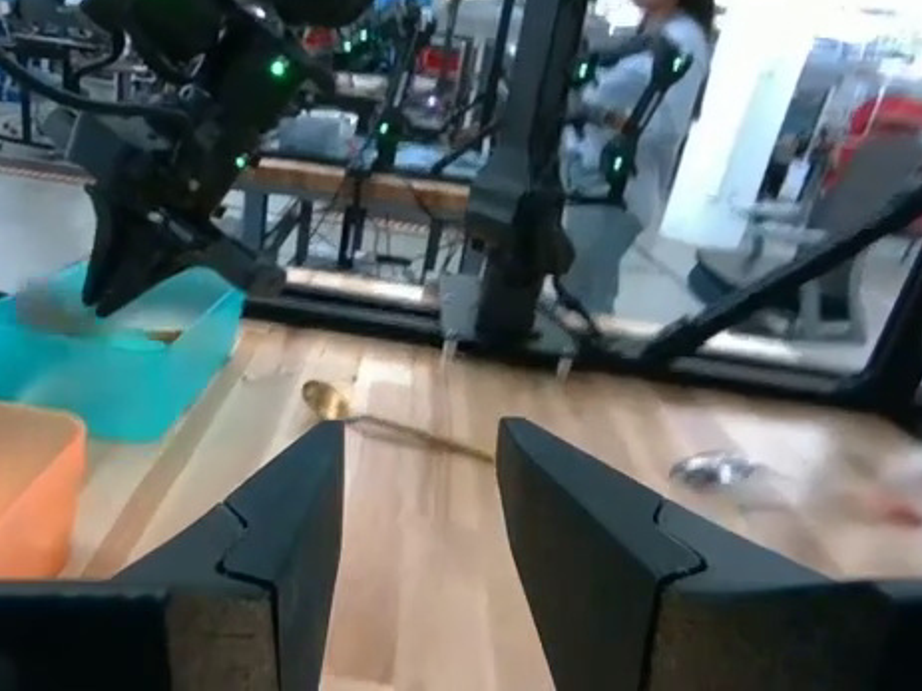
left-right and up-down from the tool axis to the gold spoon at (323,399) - 45 mm to the left, 143 mm down
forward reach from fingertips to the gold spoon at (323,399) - 324 mm
